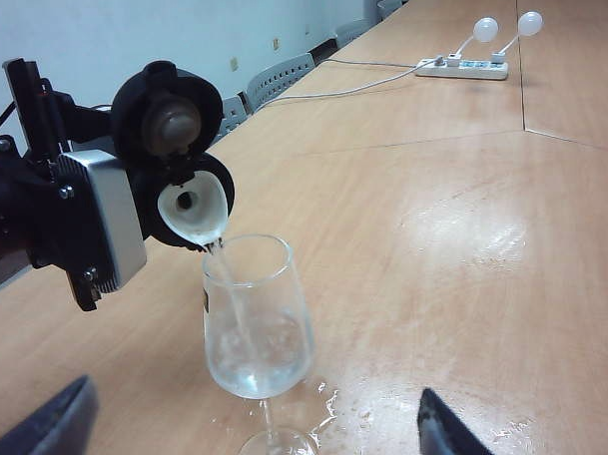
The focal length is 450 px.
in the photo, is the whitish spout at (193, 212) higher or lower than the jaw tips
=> higher
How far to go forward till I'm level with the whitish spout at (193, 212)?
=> 18.2 centimeters
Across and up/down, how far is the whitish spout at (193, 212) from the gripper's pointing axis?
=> 6.0 centimeters to the left, 6.7 centimeters down
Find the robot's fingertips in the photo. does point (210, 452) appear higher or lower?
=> lower
